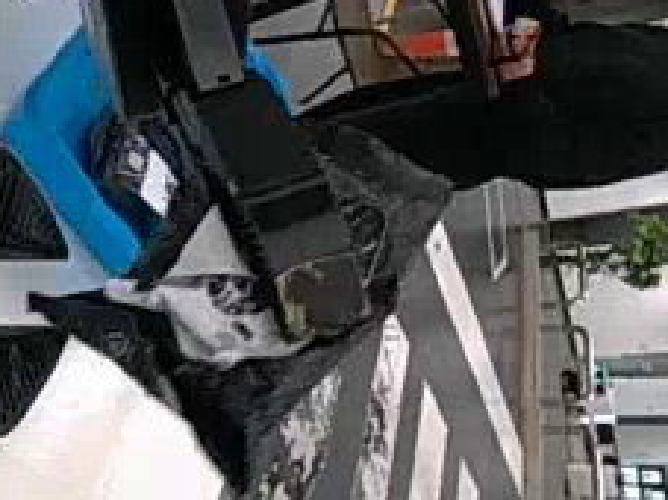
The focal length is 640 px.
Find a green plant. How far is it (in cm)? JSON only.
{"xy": [634, 260], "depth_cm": 856.8}
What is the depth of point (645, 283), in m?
8.569
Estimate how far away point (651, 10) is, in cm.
660.7
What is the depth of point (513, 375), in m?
6.748
